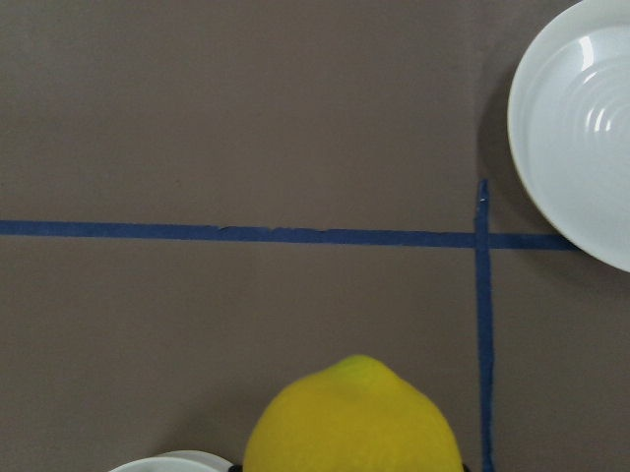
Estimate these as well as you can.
The camera sees pixel x=215, y=293 at a depth of 29.1 cm.
From where the picture was taken, pixel x=494, y=298 is about 28.5 cm away.
The distance from the camera to pixel x=248, y=296 is 29.0 cm.
In camera coordinates, pixel x=349, y=154 has a depth of 29.8 cm.
Straight-line distance, pixel x=206, y=99 to pixel x=419, y=109: 14.1 cm.
The distance from the camera to pixel x=206, y=99 is 30.5 cm.
Looking through the camera, pixel x=181, y=434 is about 28.1 cm away.
The camera is separated from pixel x=419, y=109 by 30.0 cm.
